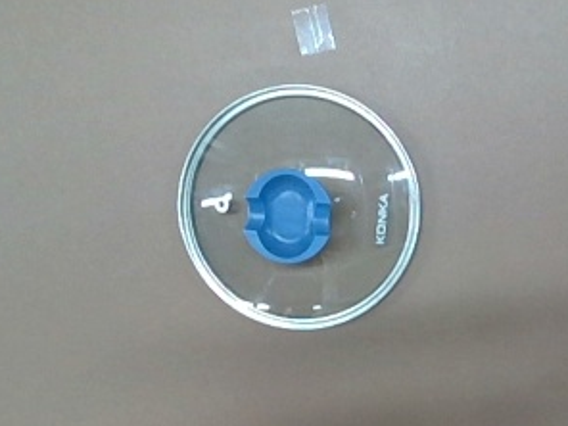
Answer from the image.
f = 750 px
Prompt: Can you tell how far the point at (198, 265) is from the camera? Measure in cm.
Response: The camera is 55.2cm from the point at (198, 265).

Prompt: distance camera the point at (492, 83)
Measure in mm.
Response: 511mm.

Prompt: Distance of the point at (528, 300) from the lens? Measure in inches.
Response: It's about 20.3in away.

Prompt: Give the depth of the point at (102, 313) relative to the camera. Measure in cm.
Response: Roughly 57.0cm from the viewpoint.

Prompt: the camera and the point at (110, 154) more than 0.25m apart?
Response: Yes

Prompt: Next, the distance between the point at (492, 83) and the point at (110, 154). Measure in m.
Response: It's about 0.273m.

